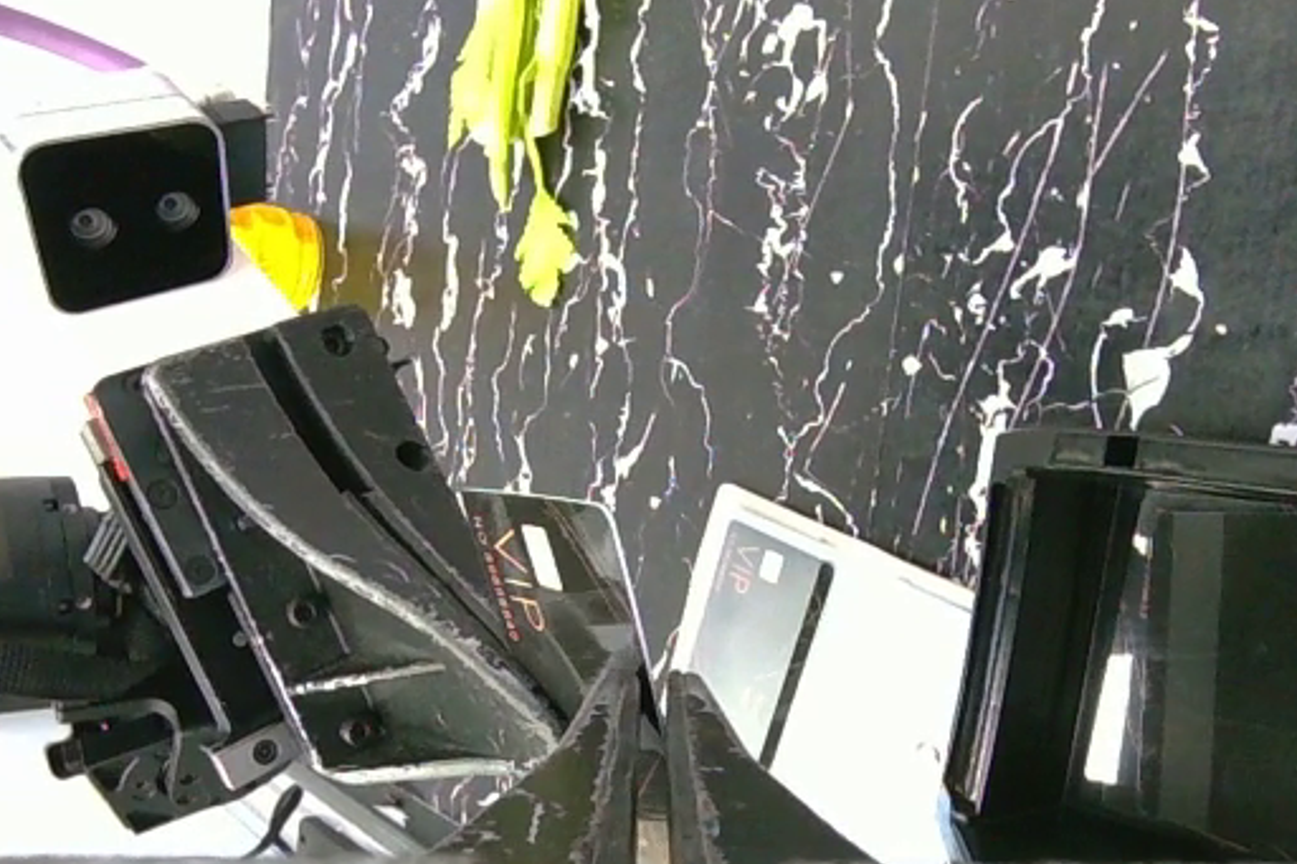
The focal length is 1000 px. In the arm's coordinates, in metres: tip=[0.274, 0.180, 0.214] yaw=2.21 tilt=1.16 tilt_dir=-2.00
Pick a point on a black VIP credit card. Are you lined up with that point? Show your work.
Black VIP credit card: pixel (771, 589)
Spot straight below the gripper: (1157, 665)
Error right in the picture: about -0.142 m
Error up in the picture: about 0.027 m
Picture right, in the arm's axes = (cos(yaw), sin(yaw)) = (cos(2.21), sin(2.21)) = (-0.597, 0.803)
Picture up, in the arm's axes = (-sin(yaw), cos(yaw)) = (-0.803, -0.597)
Move = error right * picture right + error up * picture up = -0.142 * (-0.597, 0.803) + 0.027 * (-0.803, -0.597) = (0.063, -0.130) m
Target = tip + move = (0.274, 0.180) + (0.063, -0.130) = (0.337, 0.050) m
Length of the move = sqrt(0.063^2 + (-0.130)^2) = 0.144 m
Lined up (within 0.02 m)? 0.144 >= 0.02, so no
